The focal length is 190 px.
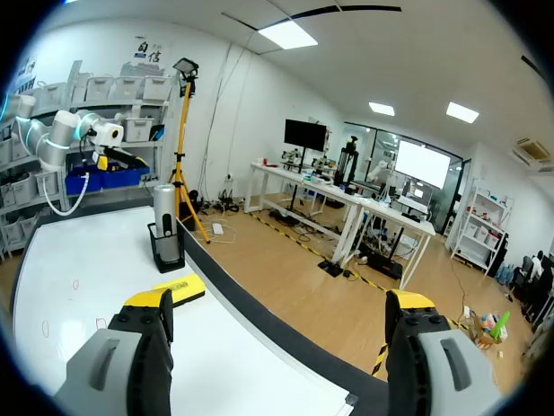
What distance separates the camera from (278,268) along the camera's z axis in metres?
1.72

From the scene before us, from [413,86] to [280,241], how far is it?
129.86 inches

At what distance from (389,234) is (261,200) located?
7.077 feet

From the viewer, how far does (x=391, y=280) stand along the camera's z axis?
172.0 cm

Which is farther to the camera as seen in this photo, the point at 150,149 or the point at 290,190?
the point at 290,190

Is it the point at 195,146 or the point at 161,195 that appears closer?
the point at 161,195

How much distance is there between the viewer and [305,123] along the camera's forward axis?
7.582 feet

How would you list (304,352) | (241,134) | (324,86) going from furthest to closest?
1. (324,86)
2. (241,134)
3. (304,352)

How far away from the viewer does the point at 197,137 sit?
2.39 meters

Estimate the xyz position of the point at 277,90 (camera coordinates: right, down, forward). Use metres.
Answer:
(0.010, -2.248, 3.121)

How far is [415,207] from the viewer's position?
1497 millimetres

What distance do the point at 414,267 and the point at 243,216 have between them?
222.4cm

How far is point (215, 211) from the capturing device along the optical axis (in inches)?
102.95

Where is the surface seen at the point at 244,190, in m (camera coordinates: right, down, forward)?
(-0.577, -0.305, 3.342)

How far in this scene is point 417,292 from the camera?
1.53m

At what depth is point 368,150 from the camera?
16.562 feet

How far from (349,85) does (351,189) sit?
2.73m
